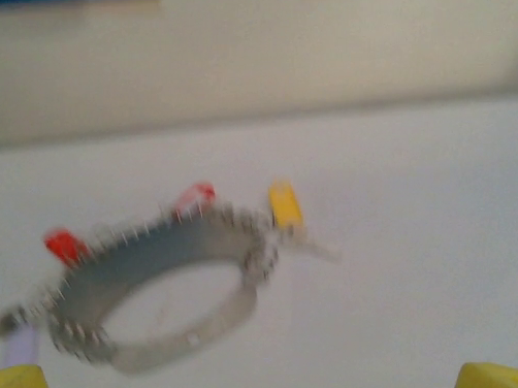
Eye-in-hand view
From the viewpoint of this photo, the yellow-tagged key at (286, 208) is 34.1 centimeters away.
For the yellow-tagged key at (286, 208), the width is 2.3 centimeters.
